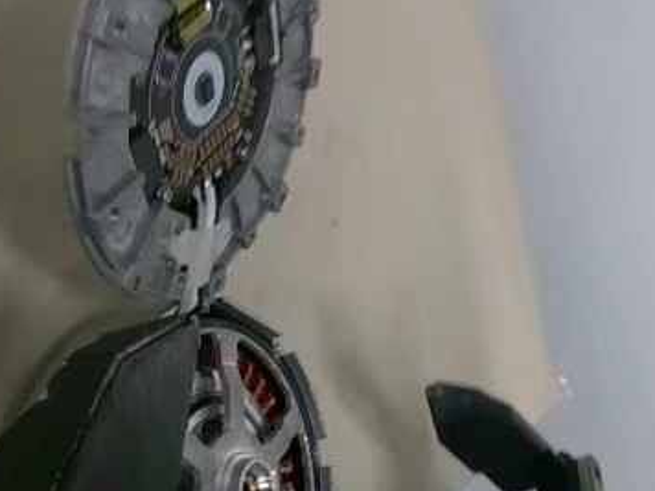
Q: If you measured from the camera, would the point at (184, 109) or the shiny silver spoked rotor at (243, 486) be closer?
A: The point at (184, 109).
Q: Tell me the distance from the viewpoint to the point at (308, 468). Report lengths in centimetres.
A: I'd estimate 20cm.
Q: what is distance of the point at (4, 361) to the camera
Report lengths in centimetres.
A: Its depth is about 15cm.
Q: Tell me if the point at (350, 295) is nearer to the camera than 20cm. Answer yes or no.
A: no
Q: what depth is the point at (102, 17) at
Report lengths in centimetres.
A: That's 11cm.
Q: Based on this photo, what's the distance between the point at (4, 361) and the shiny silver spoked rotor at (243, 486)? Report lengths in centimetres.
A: Roughly 7cm.
